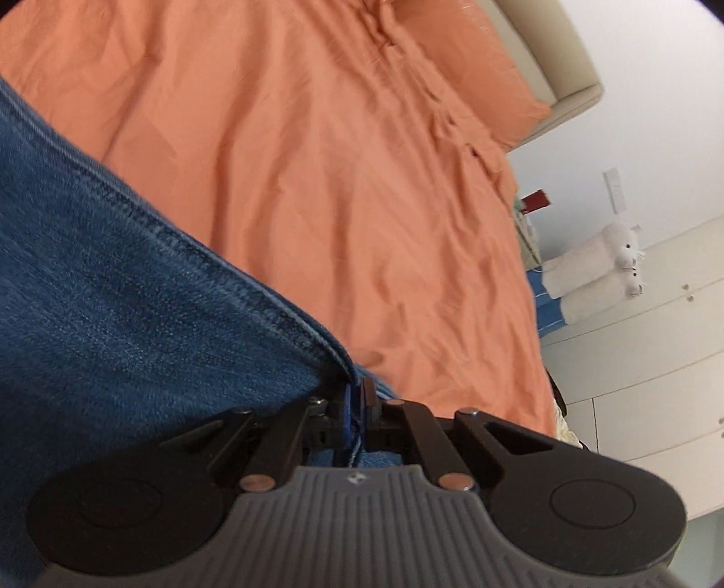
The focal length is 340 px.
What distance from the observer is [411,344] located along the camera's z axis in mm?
254

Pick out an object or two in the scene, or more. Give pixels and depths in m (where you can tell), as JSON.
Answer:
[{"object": "headboard", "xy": [557, 54], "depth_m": 0.779}, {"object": "orange pillow", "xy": [489, 82], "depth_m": 0.731}, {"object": "pants", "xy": [113, 294]}, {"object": "plush toy", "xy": [602, 267], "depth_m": 1.159}]

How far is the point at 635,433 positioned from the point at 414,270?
1.62 metres

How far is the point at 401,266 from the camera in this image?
0.911 ft

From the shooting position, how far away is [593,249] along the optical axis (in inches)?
46.38

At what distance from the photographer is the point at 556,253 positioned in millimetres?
1592

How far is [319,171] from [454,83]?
2.348 ft

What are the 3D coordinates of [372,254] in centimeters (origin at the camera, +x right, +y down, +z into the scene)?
(0.7, -3.8, 25.4)

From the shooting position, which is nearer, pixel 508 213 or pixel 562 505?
pixel 562 505

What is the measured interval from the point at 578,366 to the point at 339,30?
5.859 ft

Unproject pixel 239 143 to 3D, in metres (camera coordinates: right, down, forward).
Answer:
(-0.080, -0.104, 0.190)

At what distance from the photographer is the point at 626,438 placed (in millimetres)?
1131

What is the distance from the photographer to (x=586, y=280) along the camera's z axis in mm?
1234

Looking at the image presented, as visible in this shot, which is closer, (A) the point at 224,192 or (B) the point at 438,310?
(A) the point at 224,192

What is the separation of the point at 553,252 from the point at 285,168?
69.38 inches

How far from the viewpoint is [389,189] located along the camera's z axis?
0.31 metres

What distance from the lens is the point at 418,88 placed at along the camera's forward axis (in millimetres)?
506
